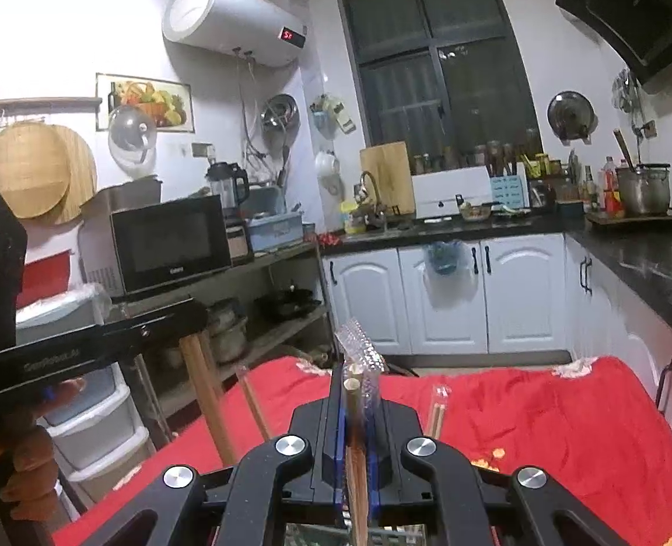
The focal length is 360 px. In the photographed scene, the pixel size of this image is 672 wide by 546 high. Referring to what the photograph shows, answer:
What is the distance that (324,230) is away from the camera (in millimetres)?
2210

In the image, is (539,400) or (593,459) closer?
(593,459)

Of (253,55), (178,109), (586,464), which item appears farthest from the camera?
(253,55)

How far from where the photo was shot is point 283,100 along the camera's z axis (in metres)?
2.035

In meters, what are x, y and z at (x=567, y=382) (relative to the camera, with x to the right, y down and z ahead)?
(0.393, 0.184, 0.496)

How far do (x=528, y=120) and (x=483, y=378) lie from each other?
1918mm

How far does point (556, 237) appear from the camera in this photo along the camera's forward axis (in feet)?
4.566

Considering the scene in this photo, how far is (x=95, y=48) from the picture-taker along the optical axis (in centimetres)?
109.4

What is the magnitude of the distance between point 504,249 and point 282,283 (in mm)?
1240

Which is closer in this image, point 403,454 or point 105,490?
point 403,454

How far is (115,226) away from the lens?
93.9cm

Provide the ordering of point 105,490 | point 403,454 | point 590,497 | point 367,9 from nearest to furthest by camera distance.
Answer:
point 403,454 → point 590,497 → point 105,490 → point 367,9

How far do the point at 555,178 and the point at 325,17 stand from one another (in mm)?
1961

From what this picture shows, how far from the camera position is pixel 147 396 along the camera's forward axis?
971 millimetres

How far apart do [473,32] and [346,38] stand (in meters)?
0.890

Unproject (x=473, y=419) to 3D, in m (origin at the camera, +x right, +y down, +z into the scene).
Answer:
(0.207, 0.222, 0.484)

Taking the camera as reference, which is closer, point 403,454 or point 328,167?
point 403,454

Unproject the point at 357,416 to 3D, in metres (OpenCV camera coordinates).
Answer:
(0.005, 0.038, 0.091)

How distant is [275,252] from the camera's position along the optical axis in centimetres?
165.3

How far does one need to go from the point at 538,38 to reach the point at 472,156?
3.079 ft

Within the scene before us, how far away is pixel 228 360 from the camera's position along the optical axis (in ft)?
4.357

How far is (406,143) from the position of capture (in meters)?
2.295

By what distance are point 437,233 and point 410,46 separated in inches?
58.11
